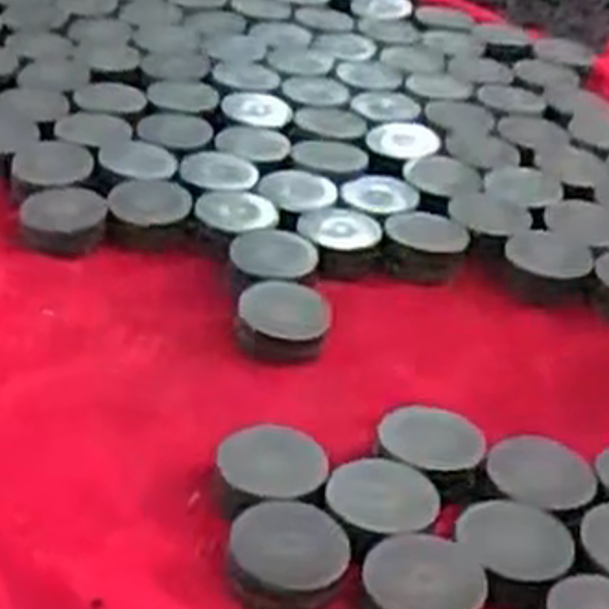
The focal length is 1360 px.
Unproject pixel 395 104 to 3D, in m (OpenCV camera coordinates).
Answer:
(0.043, -0.095, 0.649)

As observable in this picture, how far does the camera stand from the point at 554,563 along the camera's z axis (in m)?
0.387

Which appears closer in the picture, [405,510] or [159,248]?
[405,510]

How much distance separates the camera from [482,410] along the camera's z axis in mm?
449

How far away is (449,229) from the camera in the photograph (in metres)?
0.552

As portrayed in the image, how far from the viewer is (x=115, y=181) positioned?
54.6 cm

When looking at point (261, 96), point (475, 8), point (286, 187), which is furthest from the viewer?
point (475, 8)

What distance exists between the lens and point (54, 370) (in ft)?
1.541

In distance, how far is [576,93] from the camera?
0.685m

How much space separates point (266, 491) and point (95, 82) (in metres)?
0.303

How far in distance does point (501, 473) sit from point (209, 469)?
0.088 meters

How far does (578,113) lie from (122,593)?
14.92 inches

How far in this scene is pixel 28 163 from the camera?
56.2 centimetres

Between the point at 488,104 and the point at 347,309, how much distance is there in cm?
20.7

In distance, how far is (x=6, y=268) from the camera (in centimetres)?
51.6

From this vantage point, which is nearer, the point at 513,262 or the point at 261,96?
the point at 513,262

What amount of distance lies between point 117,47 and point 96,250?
0.622 feet

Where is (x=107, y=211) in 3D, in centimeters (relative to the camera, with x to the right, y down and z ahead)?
(-7.8, -3.7, 53.7)

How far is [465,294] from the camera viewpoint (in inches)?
20.40

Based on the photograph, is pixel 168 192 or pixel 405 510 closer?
pixel 405 510

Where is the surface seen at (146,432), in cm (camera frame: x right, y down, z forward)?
(-5.1, 4.2, 44.0)

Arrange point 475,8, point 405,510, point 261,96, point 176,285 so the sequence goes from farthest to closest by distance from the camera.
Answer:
1. point 475,8
2. point 261,96
3. point 176,285
4. point 405,510

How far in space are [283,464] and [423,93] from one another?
0.303 m
